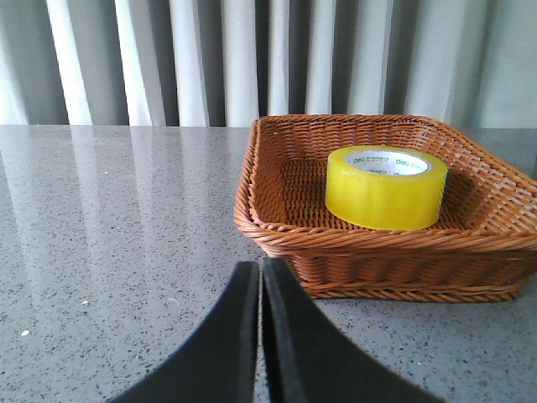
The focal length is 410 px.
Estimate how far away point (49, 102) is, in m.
0.794
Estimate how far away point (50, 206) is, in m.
0.453
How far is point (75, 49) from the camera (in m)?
0.709
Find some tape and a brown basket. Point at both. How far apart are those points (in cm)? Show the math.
Tape: pixel (381, 186), depth ≈ 35.4 cm
Brown basket: pixel (476, 255), depth ≈ 25.9 cm
Offset across the image ≈ 5.3 cm
Depth offset = 35.4 - 25.9 = 9.5 cm
Straight-line distance = √(offset across the image² + depth offset²) = √(5.3² + 9.5²) = 10.9 cm
